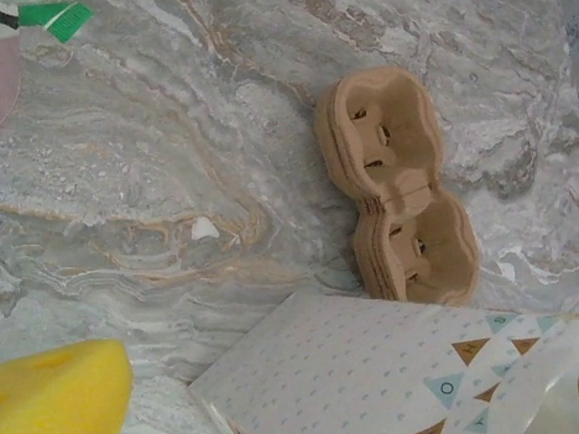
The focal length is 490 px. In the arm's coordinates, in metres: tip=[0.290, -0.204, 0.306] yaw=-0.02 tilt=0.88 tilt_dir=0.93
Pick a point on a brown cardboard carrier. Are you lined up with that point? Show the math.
Brown cardboard carrier: at (379, 131)
Where the gripper would land if lowered straight down: (106, 318)
Error right in the image ≈ 0.205 m
Error up in the image ≈ 0.162 m
Image right, in the arm's axes = (cos(yaw), sin(yaw)) = (cos(-0.02), sin(-0.02)) = (1.000, -0.020)
Image up, in the arm's axes = (-sin(yaw), cos(yaw)) = (0.020, 1.000)
Move = error right × image right + error up × image up = 0.205 × (1.000, -0.020) + 0.162 × (0.020, 1.000) = (0.208, 0.158) m
Goal = tip + move = (0.290, -0.204) + (0.208, 0.158) = (0.498, -0.046) m
Distance to move = √(0.208² + 0.158²) = 0.261 m
Lined up (within 0.02 m)? 0.261 ≥ 0.02, so no
